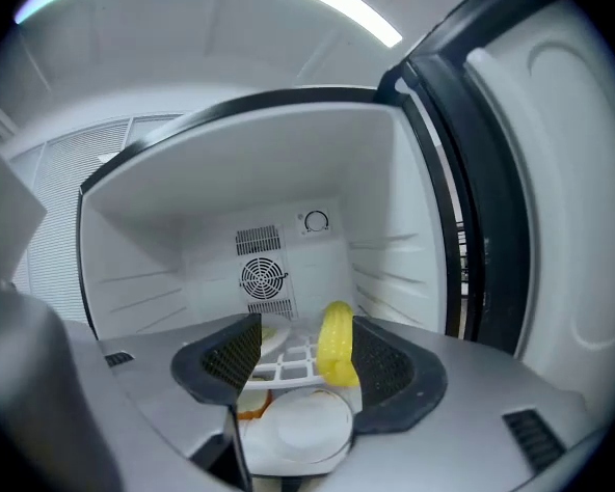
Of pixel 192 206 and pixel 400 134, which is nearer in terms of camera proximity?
pixel 400 134

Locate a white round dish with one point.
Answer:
(300, 425)

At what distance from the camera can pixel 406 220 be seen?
124mm

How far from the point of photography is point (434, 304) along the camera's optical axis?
102 millimetres

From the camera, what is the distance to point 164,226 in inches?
8.80

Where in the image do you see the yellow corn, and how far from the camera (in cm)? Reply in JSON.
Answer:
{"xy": [337, 343], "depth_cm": 12.8}

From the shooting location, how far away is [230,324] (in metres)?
0.07

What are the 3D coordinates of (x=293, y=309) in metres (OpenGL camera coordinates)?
(-0.028, -0.128, -0.300)

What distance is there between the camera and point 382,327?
2.80 inches

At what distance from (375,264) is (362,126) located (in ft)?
0.53

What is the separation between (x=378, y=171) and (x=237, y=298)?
321 millimetres

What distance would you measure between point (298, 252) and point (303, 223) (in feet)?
0.19

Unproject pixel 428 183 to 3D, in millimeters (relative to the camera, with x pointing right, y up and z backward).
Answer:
(90, 46, -95)

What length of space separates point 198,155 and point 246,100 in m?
0.06

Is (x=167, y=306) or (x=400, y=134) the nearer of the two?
(x=400, y=134)

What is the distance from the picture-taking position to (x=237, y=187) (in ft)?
0.63

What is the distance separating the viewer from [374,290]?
214mm

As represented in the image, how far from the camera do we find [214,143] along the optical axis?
0.346ft

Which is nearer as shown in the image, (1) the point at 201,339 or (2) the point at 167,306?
(1) the point at 201,339
